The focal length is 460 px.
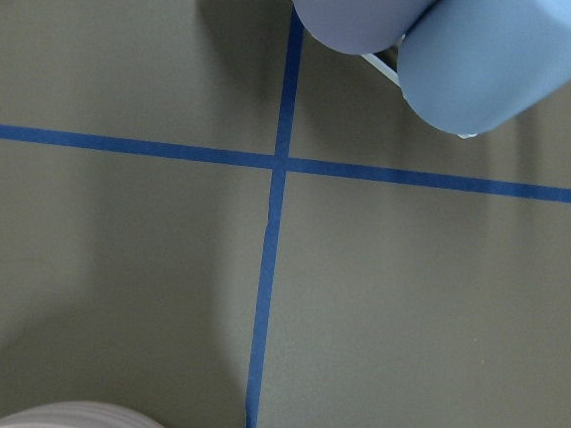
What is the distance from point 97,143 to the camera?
32.9cm

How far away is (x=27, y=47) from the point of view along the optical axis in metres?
0.325

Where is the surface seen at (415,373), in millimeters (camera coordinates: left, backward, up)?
(-95, -338, -117)

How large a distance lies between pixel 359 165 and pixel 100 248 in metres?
0.196

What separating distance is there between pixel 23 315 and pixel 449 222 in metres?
0.316

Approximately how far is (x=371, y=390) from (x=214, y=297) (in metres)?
0.134

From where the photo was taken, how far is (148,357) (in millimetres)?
339

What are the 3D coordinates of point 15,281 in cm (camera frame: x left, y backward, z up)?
(19.6, -33.6, -4.9)

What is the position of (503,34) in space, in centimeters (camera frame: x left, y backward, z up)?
(-8.9, -18.4, 7.3)

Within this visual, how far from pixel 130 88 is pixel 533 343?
34.5cm

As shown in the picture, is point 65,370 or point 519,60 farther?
point 65,370

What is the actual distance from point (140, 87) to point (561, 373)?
37.0 centimetres

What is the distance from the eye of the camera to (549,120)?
1.067 ft

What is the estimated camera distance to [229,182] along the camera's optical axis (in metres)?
0.330

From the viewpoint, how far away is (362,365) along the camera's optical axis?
1.110 feet

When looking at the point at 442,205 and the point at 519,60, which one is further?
the point at 442,205

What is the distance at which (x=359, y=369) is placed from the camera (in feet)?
1.111

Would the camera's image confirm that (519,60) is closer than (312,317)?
Yes

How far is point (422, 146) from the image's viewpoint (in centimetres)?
32.7

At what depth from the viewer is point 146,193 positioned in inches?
13.04

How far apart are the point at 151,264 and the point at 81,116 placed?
11.7cm
